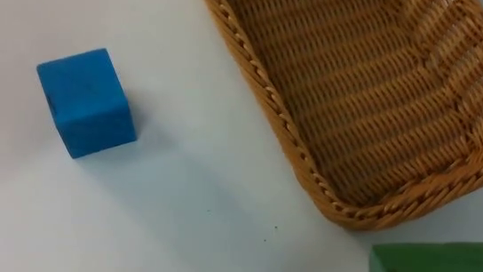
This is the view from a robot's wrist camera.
What's the range from the camera to the blue cube @ (85, 97)? Measure in mm. Use a full sentence.
As far as I can tell, the blue cube @ (85, 97) is 366 millimetres from the camera.
Planning a pinch grasp on the blue cube @ (85, 97): how wide is it? Measure in mm. Use a full sentence.
The blue cube @ (85, 97) is approximately 49 millimetres in width.
